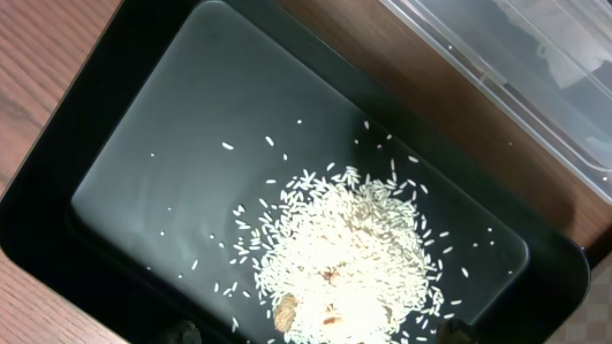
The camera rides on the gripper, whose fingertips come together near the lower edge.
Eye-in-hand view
(1) Which way should I jog the tool to line it up with the shallow black tray at (52, 245), left or right?
1. right
2. left
Solution: 2
(2) If the end effector travels 19 cm straight along where it's pointed, does it stop short of the shallow black tray at (52, 245)?
1. No
2. Yes
Solution: 1
